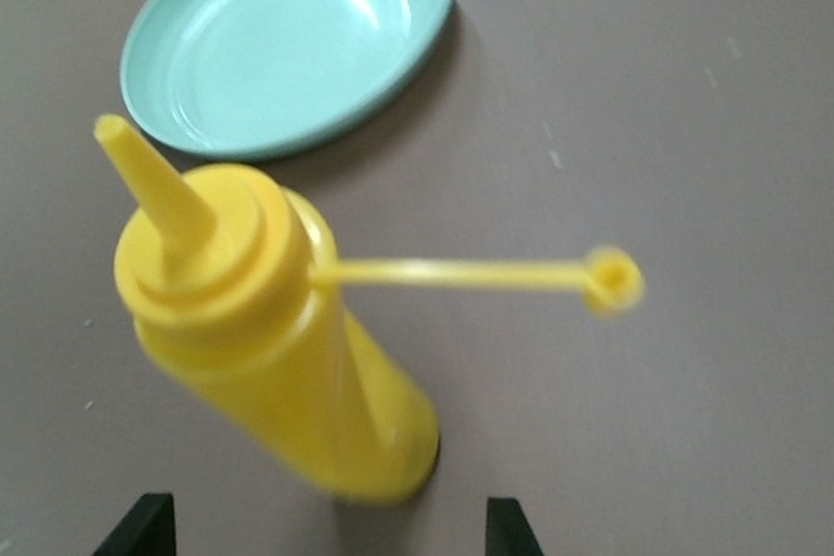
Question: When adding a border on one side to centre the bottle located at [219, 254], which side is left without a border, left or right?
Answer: Right

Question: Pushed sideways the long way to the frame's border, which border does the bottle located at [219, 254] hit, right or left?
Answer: Right

